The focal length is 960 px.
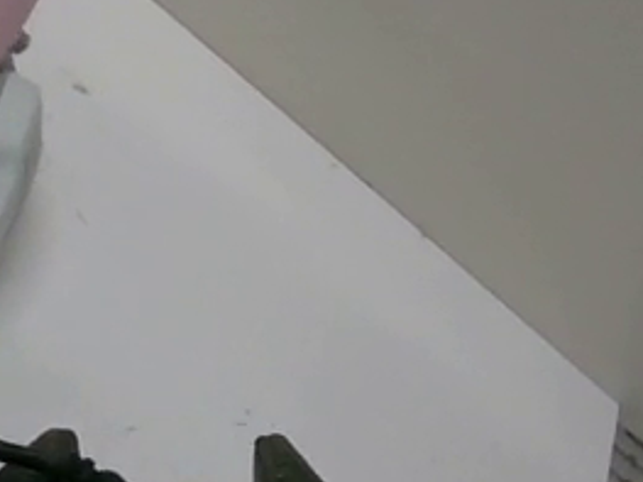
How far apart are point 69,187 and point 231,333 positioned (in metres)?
0.146

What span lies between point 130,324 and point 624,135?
1.266ft

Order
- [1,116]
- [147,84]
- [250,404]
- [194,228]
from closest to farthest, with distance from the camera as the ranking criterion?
[1,116], [250,404], [194,228], [147,84]

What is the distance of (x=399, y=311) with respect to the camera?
765 millimetres

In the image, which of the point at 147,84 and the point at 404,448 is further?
the point at 147,84

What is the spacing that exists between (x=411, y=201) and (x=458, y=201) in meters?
0.039

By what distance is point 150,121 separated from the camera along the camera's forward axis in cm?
71.8

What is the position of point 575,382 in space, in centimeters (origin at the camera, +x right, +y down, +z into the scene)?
(21.7, 12.4, 85.3)

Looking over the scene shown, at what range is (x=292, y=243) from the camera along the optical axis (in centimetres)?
73.3

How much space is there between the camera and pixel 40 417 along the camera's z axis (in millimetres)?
523

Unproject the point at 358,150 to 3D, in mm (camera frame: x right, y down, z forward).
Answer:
(28, -74, 818)

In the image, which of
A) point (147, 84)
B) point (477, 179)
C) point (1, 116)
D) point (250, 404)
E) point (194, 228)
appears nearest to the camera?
point (1, 116)

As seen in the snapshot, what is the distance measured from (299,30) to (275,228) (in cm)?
16.2

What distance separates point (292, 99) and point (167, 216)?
7.47 inches

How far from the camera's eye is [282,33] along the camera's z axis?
78.0 cm

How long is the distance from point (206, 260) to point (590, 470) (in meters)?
0.369

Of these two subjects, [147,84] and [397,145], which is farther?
[397,145]

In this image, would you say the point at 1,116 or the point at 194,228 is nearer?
the point at 1,116

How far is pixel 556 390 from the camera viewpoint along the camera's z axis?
83.3 cm

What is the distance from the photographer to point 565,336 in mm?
852

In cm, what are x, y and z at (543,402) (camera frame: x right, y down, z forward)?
(18.2, 13.4, 81.2)

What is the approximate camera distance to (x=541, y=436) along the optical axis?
78.4 cm

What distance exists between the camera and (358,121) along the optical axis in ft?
2.628
